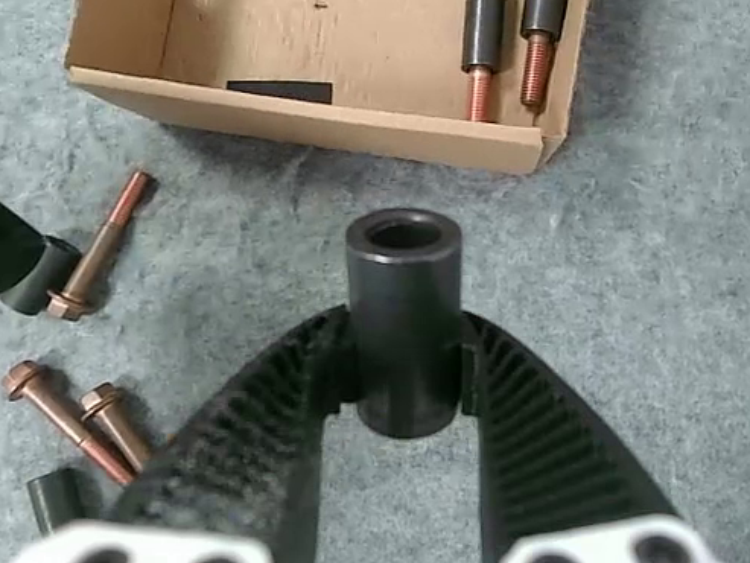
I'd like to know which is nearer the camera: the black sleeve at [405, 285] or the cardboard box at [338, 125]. the black sleeve
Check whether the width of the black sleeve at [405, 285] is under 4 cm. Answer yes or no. yes
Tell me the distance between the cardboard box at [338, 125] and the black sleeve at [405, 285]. around 15.9 cm
